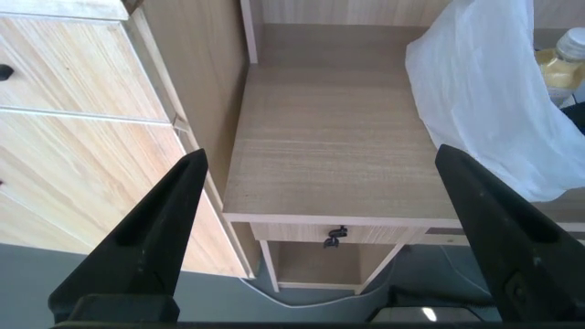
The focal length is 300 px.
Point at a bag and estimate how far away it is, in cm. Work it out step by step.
Position in the image: (475, 92)
Edges: (427, 129), (545, 84)
Size in pixels = √((545 - 427)² + (129 - 84)²) = 126 px
Actual size ≈ 16.3 cm
Distance from the camera = focal length × actual size / size in pixels = 300 × 16.3 / 126 = 38.8 cm
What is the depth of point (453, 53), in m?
0.426
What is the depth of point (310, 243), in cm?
100.4
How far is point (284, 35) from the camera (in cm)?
65.5
